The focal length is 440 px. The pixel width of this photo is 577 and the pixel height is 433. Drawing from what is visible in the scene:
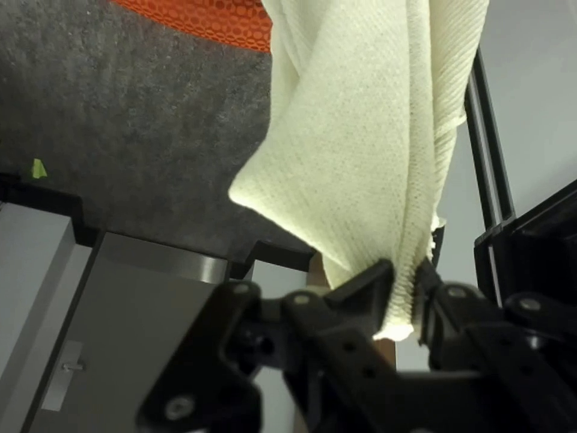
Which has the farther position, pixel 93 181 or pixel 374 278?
pixel 93 181

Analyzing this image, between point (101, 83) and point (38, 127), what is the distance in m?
0.645

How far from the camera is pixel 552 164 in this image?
87.1 cm

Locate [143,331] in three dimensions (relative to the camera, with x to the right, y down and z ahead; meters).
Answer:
(-0.976, 0.777, 3.033)

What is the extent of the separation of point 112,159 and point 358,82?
2.759m

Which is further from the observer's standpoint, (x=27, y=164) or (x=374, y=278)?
(x=27, y=164)

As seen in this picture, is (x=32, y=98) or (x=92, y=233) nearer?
(x=32, y=98)

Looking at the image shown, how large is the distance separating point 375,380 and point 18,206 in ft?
12.408

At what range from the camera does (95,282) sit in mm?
3181

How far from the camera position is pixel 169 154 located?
259.3 centimetres

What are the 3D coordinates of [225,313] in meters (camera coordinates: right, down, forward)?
(-0.016, 0.025, 0.116)

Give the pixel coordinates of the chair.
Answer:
[212,21]

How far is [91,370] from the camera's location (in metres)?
2.844

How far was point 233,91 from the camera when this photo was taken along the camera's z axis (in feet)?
6.955

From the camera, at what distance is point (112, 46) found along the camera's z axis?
6.527 feet

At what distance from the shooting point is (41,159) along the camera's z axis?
2.815m

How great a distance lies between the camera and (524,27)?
3.591ft

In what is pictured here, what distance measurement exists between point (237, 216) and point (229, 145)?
0.691 m

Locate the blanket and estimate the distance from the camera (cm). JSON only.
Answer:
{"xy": [356, 138], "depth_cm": 17.9}
